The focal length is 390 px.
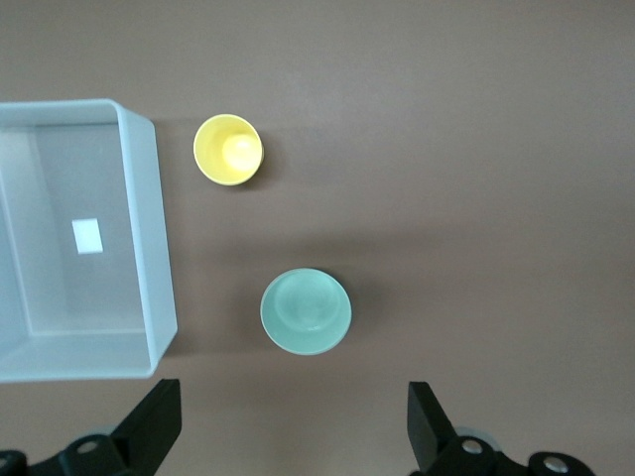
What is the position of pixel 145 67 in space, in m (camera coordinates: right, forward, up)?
(-0.227, 0.495, 0.227)

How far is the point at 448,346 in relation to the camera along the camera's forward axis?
575 mm

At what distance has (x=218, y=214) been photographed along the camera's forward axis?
535mm

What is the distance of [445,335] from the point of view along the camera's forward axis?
572mm

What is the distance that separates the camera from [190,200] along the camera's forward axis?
0.531 metres

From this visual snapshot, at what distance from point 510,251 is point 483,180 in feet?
0.359

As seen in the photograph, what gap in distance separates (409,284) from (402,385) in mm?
163

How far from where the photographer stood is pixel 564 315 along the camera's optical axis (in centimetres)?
56.4

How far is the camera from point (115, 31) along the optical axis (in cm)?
48.6

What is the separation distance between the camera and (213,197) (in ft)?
1.740

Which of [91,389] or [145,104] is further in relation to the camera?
[91,389]

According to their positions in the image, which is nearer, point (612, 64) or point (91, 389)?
point (612, 64)

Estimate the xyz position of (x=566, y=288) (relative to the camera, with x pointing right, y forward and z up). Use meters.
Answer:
(0.357, 0.555, -0.067)

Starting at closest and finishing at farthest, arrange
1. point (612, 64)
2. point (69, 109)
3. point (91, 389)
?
1. point (69, 109)
2. point (612, 64)
3. point (91, 389)

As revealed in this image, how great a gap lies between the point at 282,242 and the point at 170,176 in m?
0.178

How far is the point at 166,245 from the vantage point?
538mm

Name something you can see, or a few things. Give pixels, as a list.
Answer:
- clear plastic bin [150, 249]

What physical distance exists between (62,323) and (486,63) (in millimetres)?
700
